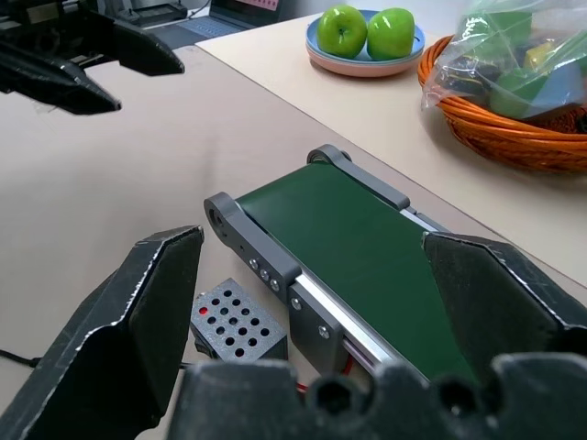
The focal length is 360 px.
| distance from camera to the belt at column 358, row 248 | 22 cm |
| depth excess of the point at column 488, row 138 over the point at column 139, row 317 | 29 cm |
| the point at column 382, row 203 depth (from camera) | 25 cm |
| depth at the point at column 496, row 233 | 31 cm |
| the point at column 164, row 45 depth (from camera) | 23 cm |
